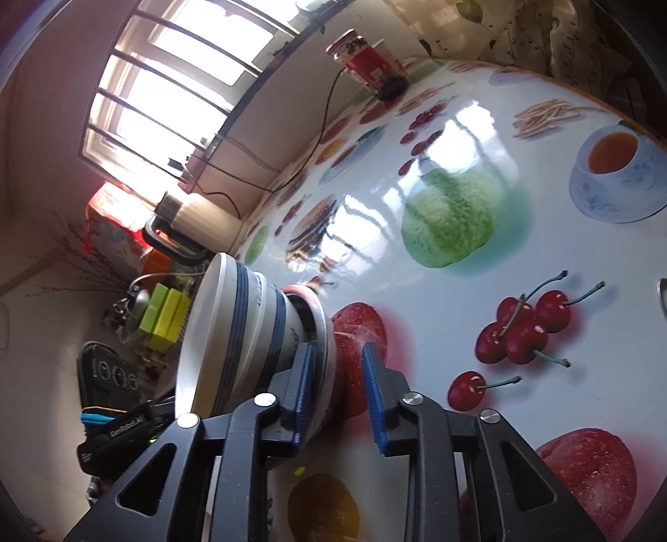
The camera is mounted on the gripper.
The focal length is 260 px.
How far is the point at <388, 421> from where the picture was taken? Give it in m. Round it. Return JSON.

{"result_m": 0.07}

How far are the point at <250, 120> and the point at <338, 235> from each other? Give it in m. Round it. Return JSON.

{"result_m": 0.54}

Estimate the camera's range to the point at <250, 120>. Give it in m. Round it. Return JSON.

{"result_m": 0.55}

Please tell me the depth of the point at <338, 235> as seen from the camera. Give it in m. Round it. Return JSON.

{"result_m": 0.24}

